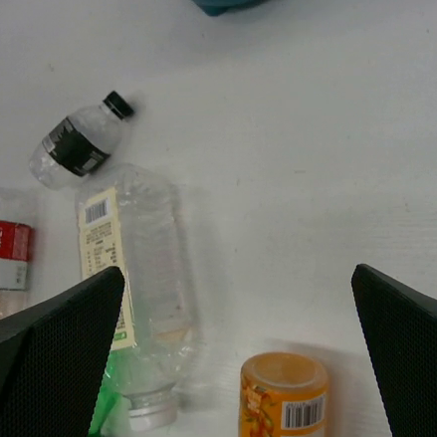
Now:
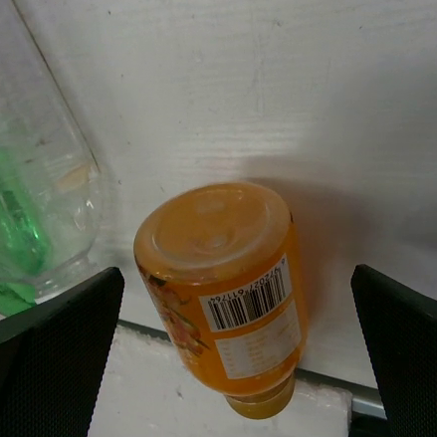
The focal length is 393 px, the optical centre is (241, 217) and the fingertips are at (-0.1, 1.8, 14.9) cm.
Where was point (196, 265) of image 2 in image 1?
[284, 386]
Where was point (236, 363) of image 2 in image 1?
out of view
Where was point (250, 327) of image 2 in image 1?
[301, 431]
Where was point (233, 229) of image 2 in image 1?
[300, 375]
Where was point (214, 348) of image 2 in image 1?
out of view
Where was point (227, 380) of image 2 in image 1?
out of view
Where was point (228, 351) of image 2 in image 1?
out of view
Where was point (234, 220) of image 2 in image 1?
[300, 371]
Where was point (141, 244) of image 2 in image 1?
[249, 370]
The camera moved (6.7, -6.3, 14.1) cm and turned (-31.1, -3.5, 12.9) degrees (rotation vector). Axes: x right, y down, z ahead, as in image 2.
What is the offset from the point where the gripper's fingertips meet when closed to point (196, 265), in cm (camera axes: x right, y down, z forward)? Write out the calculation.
Same point in image 1: (284, 386)
Lens distortion: small
With the camera's turn undone = (284, 386) rotated by (31.1, 3.5, -12.9) degrees = (316, 149)
Parallax in x = 316 - 196 = 120 px
Pixels from centre = 316 - 241 = 75 px
Depth = (focal length * move right - pixels from centre * move ahead) / parallax = (393 * 6.7 - 75 * 14.1) / 120 = (2633.1 - 1057.5) / 120 = 1575.6 / 120 = 13.1 cm
Right of the camera = (x - centre x) * depth / focal length = (196 - 241) * 13.1 / 393 = -1.5 cm
Down from the camera = (y - centre y) * depth / focal length = (265 - 217) * 13.1 / 393 = 1.6 cm
Offset = (right, down, depth) - fingertips = (-1.5, 1.6, 13.1) - (-0.1, 1.8, 14.9) = (-1.4, -0.2, -1.8) cm
Between the fingers? maybe
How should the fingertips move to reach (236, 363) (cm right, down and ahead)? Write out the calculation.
Same point in image 1: out of view, so can't triangulate
Depth by eye ≈ 14.8 cm
Right of the camera = (x - centre x) * depth / focal length = (236 - 241) * 14.8 / 393 = -0.2 cm
Down from the camera = (y - centre y) * depth / focal length = (363 - 217) * 14.8 / 393 = 5.5 cm
Offset = (right, down, depth) - fingertips = (-0.2, 5.5, 14.8) - (-0.1, 1.8, 14.9) = (-0.1, 3.7, -0.1) cm
Between the fingers? no
